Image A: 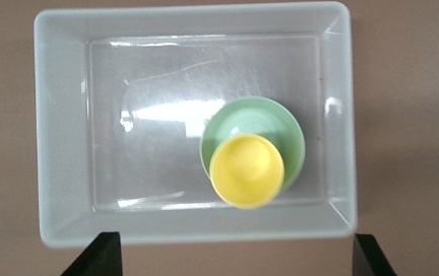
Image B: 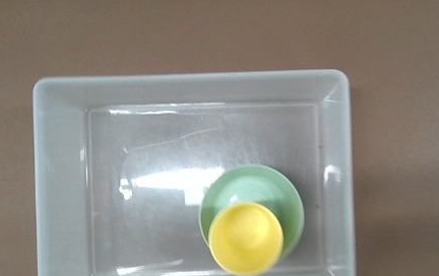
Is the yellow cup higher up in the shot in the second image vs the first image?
no
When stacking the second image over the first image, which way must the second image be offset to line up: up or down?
up
